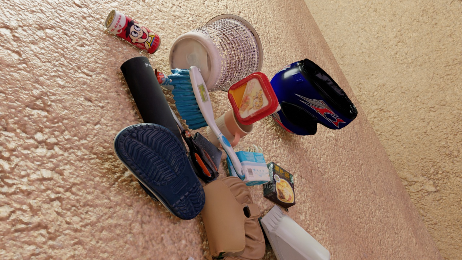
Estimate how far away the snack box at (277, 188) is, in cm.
104.2
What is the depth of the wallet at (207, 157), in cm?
85.0
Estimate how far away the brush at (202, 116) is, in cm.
82.6
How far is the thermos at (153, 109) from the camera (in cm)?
76.6
